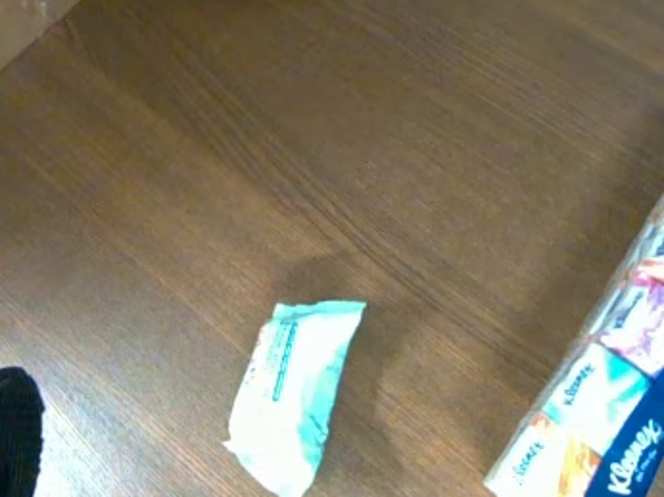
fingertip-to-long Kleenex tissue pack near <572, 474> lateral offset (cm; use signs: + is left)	-10.3
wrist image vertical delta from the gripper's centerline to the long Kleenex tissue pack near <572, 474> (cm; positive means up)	-22.7
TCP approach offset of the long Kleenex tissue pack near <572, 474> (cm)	16.9
